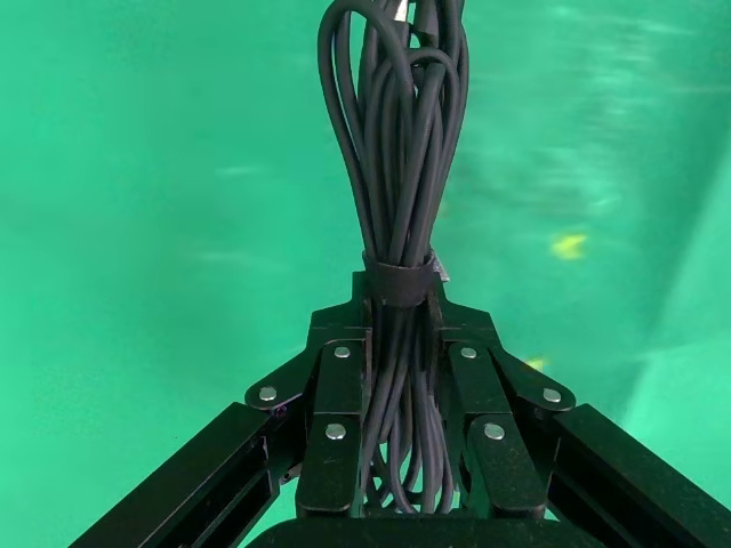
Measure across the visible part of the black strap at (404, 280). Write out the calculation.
True size ≈ 1.9 cm
Endpoints: (368, 281), (434, 280)
Size in the image = √((434 - 368)² + (281 - 280)²) = 66 px
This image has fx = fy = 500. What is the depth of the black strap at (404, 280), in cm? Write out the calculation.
Distance from the camera = focal length × true size / size in the image = 500 × 1.9 / 66 = 14.4 cm
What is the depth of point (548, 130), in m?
0.21
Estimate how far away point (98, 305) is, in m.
0.25
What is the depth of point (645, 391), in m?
0.23
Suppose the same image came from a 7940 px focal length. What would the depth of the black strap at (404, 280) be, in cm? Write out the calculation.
Distance from the camera = focal length × true size / size in the image = 7940 × 1.9 / 66 = 228.6 cm
